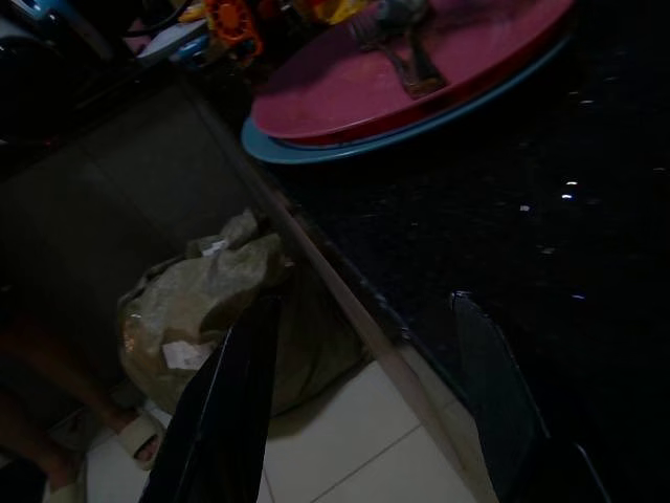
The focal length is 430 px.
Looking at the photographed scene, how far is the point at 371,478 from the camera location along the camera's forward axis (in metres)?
0.91

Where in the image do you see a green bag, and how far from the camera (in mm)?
[224,304], 860 mm

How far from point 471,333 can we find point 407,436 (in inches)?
37.51

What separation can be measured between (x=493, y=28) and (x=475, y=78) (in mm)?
78

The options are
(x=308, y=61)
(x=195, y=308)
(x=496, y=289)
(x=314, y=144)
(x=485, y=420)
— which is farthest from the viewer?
(x=195, y=308)

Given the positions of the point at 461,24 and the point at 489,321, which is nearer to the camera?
the point at 489,321

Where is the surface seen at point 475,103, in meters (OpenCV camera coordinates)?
(0.065, -0.064, 0.195)

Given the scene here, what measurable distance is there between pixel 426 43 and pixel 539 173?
146 mm

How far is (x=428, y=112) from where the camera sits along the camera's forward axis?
0.20m

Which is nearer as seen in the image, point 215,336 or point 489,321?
point 489,321

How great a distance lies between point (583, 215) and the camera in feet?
0.48

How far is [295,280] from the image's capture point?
0.97 meters

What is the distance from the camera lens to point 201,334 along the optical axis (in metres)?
0.84

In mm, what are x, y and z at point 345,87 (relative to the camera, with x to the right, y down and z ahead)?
(7, -106, 291)

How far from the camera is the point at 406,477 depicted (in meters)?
0.88

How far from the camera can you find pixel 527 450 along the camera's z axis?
6.7 cm

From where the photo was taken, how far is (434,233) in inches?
6.53

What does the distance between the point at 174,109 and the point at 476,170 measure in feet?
3.21
